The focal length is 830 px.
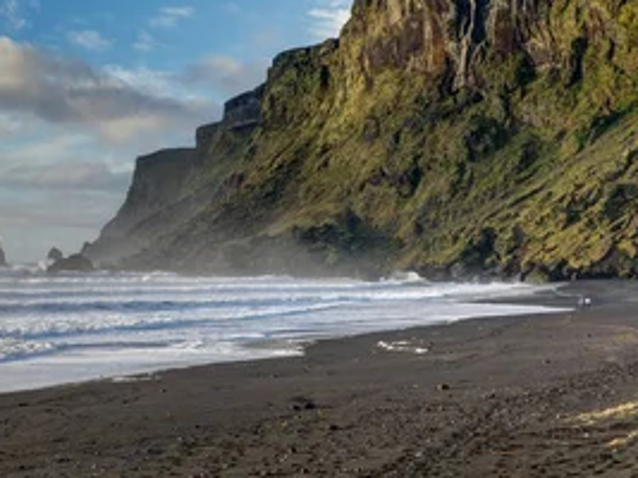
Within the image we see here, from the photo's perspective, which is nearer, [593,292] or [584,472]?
[584,472]

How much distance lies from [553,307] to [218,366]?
33.8 metres

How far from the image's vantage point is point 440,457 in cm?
1468

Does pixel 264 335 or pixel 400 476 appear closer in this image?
pixel 400 476

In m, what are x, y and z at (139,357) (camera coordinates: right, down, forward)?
(-6.87, 4.56, 31.21)

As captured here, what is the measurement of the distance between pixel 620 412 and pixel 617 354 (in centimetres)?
1155

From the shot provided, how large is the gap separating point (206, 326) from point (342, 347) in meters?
13.0

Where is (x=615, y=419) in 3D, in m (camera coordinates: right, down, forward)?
(5.54, 3.47, 16.91)

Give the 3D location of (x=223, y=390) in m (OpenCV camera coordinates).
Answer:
(-2.69, 4.25, 23.01)

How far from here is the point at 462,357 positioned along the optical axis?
3001 cm

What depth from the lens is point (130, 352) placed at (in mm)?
32858

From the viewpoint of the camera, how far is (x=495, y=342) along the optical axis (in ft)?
113

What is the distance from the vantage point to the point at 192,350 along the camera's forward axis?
110ft

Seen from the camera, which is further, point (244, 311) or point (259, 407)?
point (244, 311)

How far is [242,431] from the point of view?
1750 centimetres

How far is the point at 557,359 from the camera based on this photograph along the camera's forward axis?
28169mm

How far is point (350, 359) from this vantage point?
98.3 feet

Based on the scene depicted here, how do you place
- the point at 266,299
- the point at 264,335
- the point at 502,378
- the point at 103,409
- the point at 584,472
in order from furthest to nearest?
the point at 266,299
the point at 264,335
the point at 502,378
the point at 103,409
the point at 584,472

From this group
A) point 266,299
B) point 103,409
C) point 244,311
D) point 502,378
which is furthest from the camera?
point 266,299

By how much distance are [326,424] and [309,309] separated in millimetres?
39420

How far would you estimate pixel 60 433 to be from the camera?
687 inches

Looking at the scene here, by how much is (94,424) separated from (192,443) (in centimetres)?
331

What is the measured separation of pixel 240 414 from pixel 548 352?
14.6m
